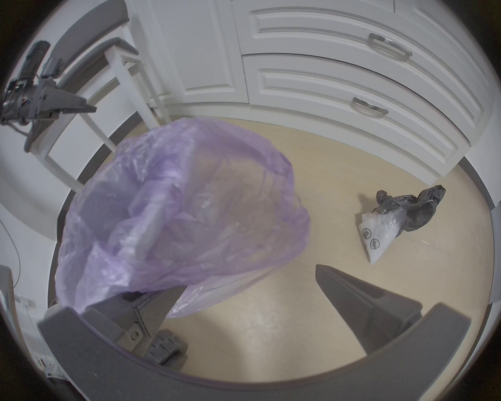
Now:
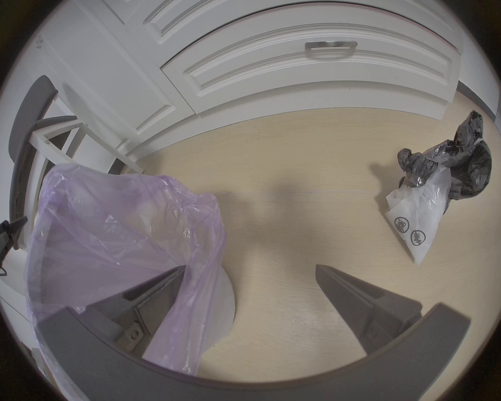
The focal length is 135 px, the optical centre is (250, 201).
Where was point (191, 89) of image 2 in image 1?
[256, 84]
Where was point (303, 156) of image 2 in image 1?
[319, 171]
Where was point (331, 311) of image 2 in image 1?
[310, 272]
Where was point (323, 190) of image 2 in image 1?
[325, 197]
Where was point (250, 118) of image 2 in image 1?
[289, 127]
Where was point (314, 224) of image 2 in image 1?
[313, 215]
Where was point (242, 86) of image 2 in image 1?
[296, 103]
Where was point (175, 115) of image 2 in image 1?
[230, 96]
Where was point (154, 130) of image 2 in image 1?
[203, 98]
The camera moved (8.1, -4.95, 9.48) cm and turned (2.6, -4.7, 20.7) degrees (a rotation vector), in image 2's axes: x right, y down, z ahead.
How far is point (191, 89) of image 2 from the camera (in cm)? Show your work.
Same point in image 1: (256, 84)
Lens distortion: too large to triangulate
Estimated depth ≈ 29.2 cm
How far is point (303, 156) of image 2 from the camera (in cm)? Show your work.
Same point in image 1: (319, 171)
Lens distortion: too large to triangulate
Estimated depth ≈ 26.3 cm
